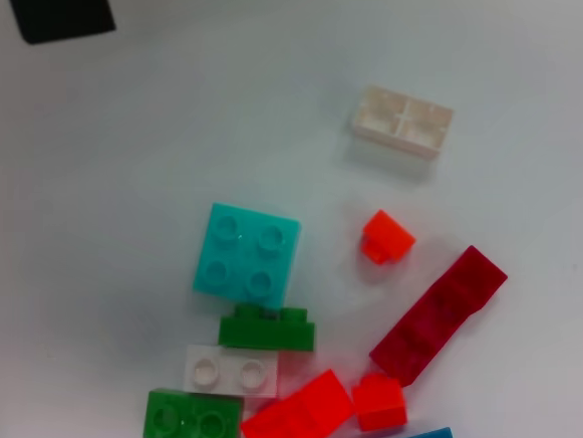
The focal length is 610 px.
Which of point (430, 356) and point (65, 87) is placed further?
point (65, 87)

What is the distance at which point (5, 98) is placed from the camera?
22.8cm

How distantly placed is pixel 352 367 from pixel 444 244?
5.1cm

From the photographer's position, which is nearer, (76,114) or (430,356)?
(430,356)

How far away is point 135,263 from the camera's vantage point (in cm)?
21.5

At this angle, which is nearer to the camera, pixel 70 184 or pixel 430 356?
pixel 430 356

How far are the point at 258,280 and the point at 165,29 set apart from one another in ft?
0.329

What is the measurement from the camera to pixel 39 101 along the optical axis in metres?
0.227

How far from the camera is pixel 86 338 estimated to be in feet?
0.699

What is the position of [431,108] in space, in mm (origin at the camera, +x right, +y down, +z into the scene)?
(46, -36, 203)

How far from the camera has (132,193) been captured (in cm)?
21.9

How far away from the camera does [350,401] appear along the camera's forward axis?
0.193 meters

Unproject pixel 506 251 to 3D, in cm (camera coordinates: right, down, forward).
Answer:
(7.1, 1.1, 20.6)

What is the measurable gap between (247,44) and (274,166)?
0.046 metres

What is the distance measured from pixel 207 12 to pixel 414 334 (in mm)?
136

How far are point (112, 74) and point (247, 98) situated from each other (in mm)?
51

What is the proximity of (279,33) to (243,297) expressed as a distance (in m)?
0.096

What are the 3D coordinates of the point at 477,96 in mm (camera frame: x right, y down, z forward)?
(64, -42, 214)

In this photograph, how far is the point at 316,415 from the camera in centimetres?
19.0

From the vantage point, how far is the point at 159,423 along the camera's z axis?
0.198m

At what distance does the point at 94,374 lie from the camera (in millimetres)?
211
